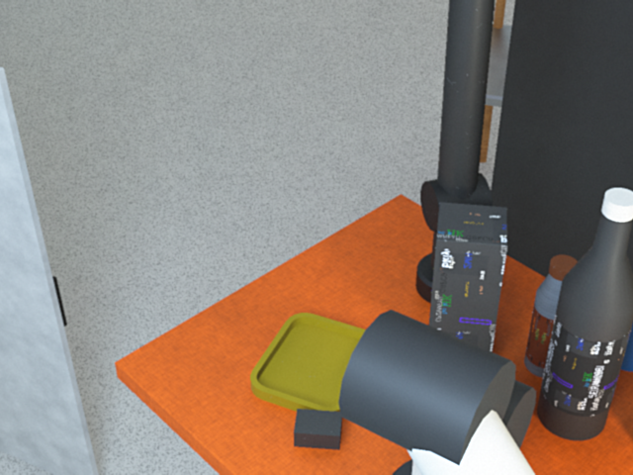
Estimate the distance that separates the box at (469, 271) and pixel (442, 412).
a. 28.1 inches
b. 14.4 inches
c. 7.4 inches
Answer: b
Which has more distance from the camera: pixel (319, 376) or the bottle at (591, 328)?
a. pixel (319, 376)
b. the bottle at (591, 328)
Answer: a
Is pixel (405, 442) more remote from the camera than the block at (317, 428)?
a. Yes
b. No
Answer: b
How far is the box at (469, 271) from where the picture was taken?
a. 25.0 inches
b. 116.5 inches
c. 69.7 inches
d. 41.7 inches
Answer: d
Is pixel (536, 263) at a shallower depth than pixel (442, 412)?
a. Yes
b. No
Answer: b
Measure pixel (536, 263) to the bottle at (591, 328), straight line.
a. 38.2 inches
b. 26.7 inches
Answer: b
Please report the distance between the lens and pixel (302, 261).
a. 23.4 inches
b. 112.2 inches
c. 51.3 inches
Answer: c
